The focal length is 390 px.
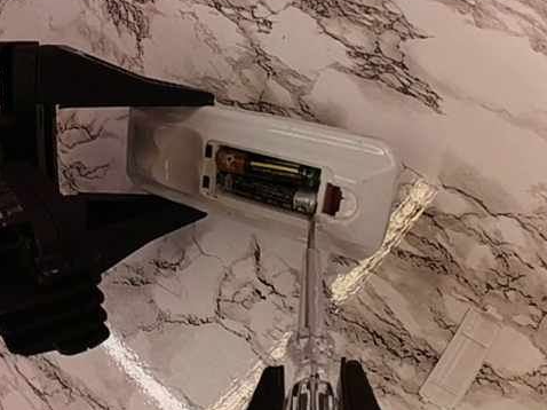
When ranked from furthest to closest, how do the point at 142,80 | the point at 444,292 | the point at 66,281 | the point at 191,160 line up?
the point at 444,292, the point at 191,160, the point at 142,80, the point at 66,281

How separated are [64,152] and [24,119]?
0.130m

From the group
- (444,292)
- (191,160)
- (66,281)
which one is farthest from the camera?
(444,292)

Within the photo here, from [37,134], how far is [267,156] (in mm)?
88

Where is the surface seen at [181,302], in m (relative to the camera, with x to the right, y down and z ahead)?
(-0.050, 0.053, 0.207)

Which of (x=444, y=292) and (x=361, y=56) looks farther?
(x=361, y=56)

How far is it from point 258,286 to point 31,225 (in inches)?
5.82

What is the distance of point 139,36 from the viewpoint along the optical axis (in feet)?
0.833

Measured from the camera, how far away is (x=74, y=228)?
72mm

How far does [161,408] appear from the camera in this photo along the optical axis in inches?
7.61

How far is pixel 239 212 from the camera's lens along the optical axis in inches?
6.56

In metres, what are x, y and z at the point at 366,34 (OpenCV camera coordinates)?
(0.060, -0.111, 0.236)

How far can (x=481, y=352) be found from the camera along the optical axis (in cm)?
18.2

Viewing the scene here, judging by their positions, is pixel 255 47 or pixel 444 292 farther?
pixel 255 47

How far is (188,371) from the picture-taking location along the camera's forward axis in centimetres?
19.7

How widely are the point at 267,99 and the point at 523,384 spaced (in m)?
0.226

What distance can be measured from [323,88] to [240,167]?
98mm

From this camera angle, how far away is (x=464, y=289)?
193mm

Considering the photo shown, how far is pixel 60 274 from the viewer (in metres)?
0.066

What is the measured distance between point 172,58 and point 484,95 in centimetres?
20.6

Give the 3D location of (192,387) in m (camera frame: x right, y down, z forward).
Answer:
(-0.044, 0.098, 0.195)

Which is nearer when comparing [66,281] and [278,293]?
[66,281]

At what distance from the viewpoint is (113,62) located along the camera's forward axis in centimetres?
25.0
